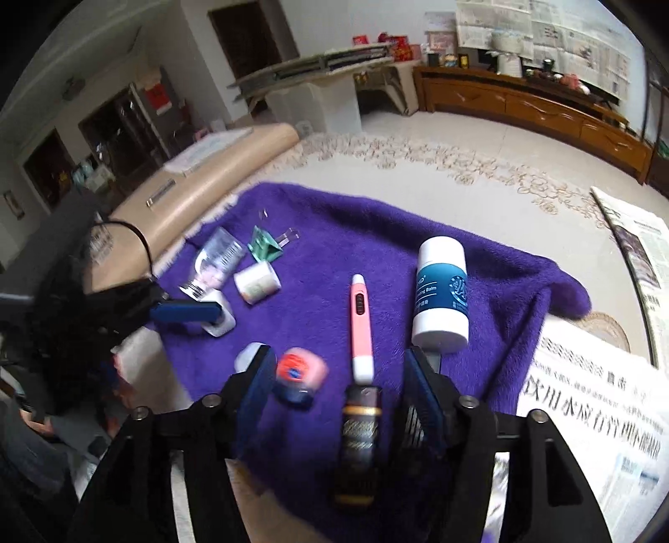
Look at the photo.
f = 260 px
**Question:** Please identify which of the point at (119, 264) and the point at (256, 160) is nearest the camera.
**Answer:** The point at (119, 264).

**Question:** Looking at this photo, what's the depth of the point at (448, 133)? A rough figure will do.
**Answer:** 1.26 m.

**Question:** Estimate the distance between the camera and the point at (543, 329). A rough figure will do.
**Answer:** 0.15 m.

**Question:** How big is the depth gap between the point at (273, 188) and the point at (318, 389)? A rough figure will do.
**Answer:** 0.14 m.

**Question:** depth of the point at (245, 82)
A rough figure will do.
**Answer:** 1.14 m.

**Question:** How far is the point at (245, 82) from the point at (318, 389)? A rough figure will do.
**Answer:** 1.74 m.

